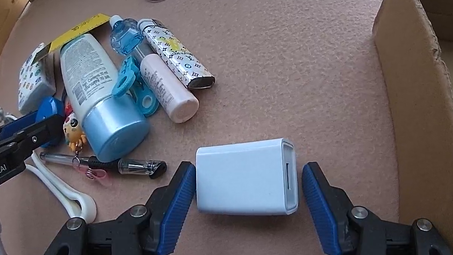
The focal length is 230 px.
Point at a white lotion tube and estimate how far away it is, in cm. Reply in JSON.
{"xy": [177, 101], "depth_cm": 12.8}
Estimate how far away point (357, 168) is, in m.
0.118
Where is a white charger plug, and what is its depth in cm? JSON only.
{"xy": [252, 177], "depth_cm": 10.1}
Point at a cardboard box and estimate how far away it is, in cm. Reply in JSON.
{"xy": [426, 33], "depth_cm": 7.2}
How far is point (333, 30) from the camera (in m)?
0.152
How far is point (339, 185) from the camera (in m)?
0.117
